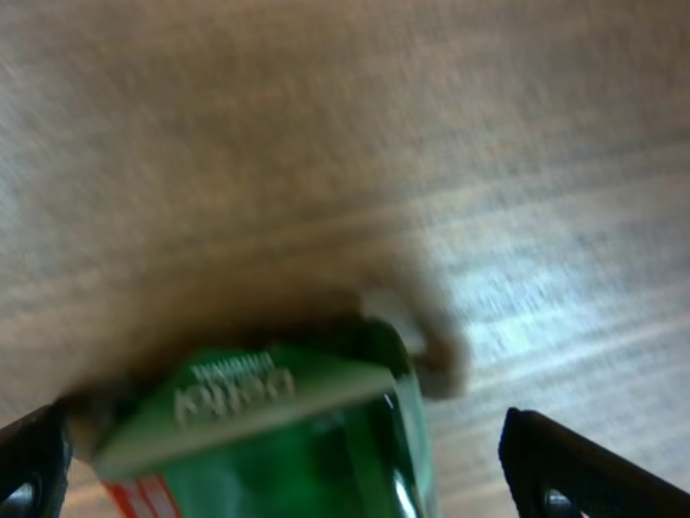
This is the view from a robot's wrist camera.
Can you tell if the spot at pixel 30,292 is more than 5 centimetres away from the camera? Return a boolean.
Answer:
true
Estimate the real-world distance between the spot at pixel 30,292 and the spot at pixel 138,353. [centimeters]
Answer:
About 2 centimetres.
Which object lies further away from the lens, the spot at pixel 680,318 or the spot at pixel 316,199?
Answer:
The spot at pixel 680,318 lies farther out.
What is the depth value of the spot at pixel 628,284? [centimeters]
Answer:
I'd estimate 11 centimetres.
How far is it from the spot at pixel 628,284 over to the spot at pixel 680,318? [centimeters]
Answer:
Straight line: 2 centimetres.
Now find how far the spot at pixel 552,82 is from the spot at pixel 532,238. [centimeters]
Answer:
I'd say 3 centimetres.
